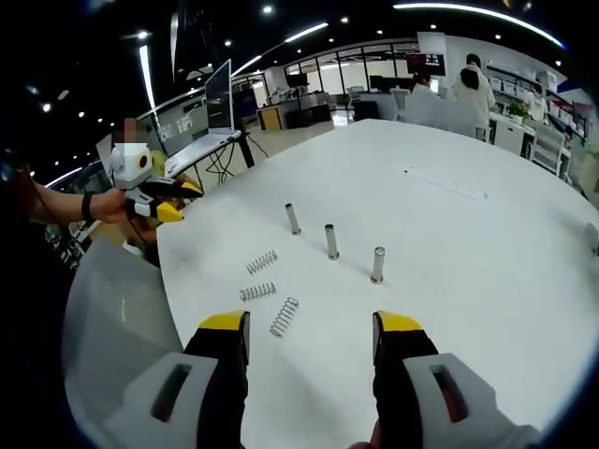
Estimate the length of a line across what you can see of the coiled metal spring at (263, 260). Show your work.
Actual size ≈ 5.2 cm
Edge pixels: (248, 270), (276, 253)
Size in the image = √((276 − 248)² + (270 − 253)²) = 33 px
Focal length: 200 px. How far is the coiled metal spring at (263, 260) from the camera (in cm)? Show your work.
Distance = focal length × actual size / size in the image = 200 × 5.2 / 33 = 31.5 cm
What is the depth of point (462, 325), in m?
0.161
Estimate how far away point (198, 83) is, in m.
3.987
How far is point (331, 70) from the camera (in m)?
4.536
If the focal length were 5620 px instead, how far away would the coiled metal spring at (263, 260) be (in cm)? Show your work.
Distance = focal length × actual size / size in the image = 5620 × 5.2 / 33 = 885.6 cm
